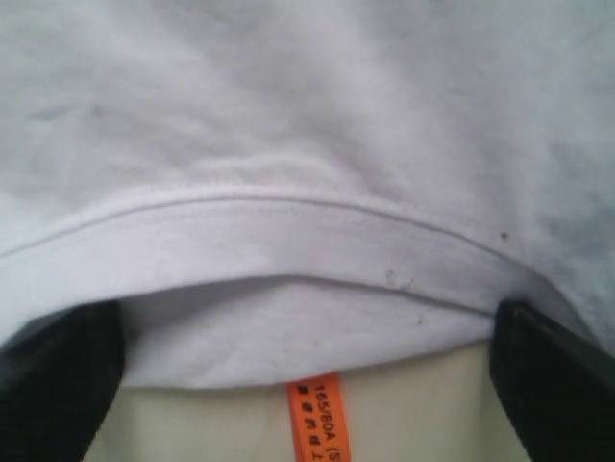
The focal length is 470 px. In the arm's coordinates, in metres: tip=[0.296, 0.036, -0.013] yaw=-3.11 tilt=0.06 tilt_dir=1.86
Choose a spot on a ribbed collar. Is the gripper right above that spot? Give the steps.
Ribbed collar: pixel (289, 242)
Where the gripper would land: (312, 336)
Offset right in the image ≈ -0.005 m
Offset up in the image ≈ 0.031 m
Image right, in the arm's axes = (cos(yaw), sin(yaw)) = (cos(-3.11), sin(-3.11)) = (-1.000, -0.032)
Image up, in the arm's axes = (-sin(yaw), cos(yaw)) = (0.032, -1.000)
Move = offset right · image right + offset up · image up = -0.005 · (-1.000, -0.032) + 0.031 · (0.032, -1.000) = (0.006, -0.031) m
New position = tip + move = (0.296, 0.036) + (0.006, -0.031) = (0.302, 0.005) m
Length of the move = √(0.006² + (-0.031)²) = 0.032 m
Lined up (within 0.02 m)? 0.032 ≥ 0.02, so no
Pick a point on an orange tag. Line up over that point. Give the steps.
Orange tag: pixel (319, 423)
Where the gripper would land: (312, 336)
Offset right in the image ≈ 0.002 m
Offset up in the image ≈ -0.019 m
Image right, in the arm's axes = (cos(yaw), sin(yaw)) = (cos(-3.11), sin(-3.11)) = (-1.000, -0.032)
Image up, in the arm's axes = (-sin(yaw), cos(yaw)) = (0.032, -1.000)
Move = offset right · image right + offset up · image up = 0.002 · (-1.000, -0.032) + (-0.019) · (0.032, -1.000) = (-0.003, 0.019) m
New position = tip + move = (0.296, 0.036) + (-0.003, 0.019) = (0.293, 0.055) m
Length of the move = √((-0.003)² + 0.019²) = 0.019 m
Already lined up (within 0.02 m)? 0.019 < 0.02, so yes
